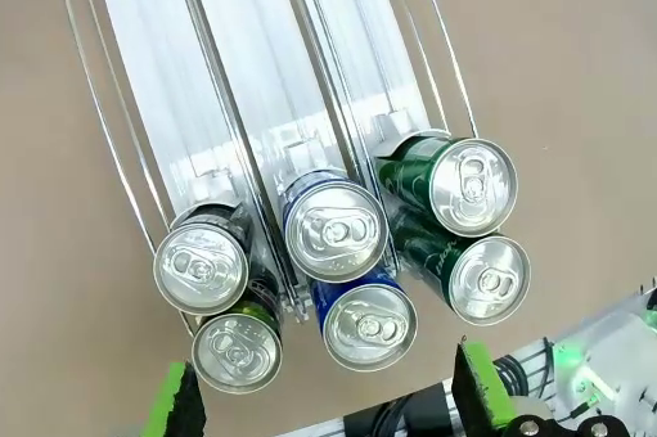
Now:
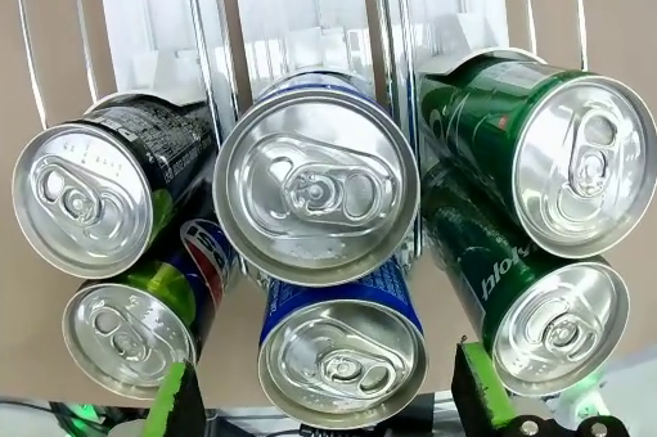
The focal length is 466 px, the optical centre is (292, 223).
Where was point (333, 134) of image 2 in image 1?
[338, 202]
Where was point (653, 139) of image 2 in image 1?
[509, 163]
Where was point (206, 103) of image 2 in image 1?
[238, 204]
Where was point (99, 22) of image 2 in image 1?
[148, 158]
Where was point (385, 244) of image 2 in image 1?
[376, 252]
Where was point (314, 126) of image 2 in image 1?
[329, 201]
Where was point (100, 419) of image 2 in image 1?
out of view
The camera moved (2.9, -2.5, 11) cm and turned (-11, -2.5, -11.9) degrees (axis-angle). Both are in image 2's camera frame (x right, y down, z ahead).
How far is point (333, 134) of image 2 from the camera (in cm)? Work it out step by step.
Same point in image 1: (338, 202)
Lens distortion: small
Corrected for the turn = (338, 202) rotated by (11, 2.5, 11.9) degrees = (373, 123)
Disparity in x = 373 - 333 = 40 px
Pixels from centre = 373 - 292 = 81 px
Depth = (focal length * move right - pixels from centre * move ahead) / disparity = (466 * 2.9 - 81 * 11) / 40 = (1351.4 - 891) / 40 = 460.4 / 40 = 11.5 cm
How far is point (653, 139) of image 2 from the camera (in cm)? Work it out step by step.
Same point in image 1: (509, 163)
Lens distortion: too large to triangulate
Estimated depth ≈ 10.2 cm
